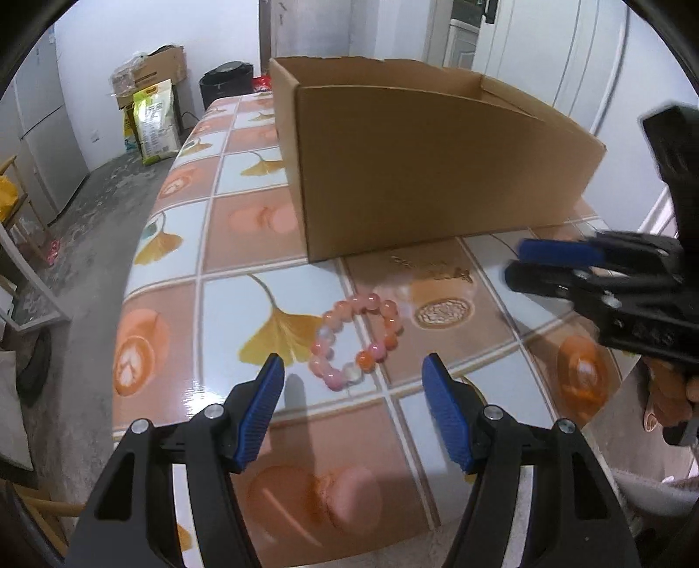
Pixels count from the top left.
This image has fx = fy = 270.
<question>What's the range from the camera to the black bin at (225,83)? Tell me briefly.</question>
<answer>Approximately 1122 millimetres.</answer>
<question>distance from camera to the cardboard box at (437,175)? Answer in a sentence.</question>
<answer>I'd estimate 144 millimetres.</answer>
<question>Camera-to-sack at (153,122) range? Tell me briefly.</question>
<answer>Maybe 1020 millimetres.</answer>
